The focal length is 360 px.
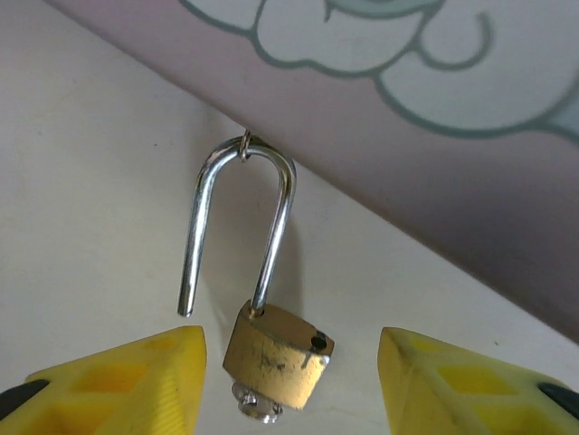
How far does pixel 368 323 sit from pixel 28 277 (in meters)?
0.15

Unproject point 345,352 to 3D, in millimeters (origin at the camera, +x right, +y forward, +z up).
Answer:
(19, 116, -45)

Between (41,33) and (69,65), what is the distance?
2.3cm

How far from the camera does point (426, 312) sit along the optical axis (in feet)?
0.35

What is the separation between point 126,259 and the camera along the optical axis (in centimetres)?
14.2

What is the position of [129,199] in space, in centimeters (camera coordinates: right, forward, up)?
(-6.3, 14.2, 0.6)

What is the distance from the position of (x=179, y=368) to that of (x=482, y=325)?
0.09m

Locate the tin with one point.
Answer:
(434, 181)

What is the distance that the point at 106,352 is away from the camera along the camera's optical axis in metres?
0.08

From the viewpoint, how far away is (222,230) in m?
0.13

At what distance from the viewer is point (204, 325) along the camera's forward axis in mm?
132

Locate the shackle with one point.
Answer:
(277, 231)

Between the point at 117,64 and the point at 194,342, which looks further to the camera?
the point at 117,64

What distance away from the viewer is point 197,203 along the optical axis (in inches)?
3.28

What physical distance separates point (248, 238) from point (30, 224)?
0.352ft

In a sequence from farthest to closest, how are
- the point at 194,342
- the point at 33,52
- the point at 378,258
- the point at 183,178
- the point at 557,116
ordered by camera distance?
the point at 33,52 → the point at 183,178 → the point at 378,258 → the point at 194,342 → the point at 557,116

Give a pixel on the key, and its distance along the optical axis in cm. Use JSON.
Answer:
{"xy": [253, 403], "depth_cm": 11.6}

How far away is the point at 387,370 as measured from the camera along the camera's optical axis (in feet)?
0.28

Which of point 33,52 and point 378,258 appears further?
point 33,52

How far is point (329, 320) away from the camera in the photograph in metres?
0.12
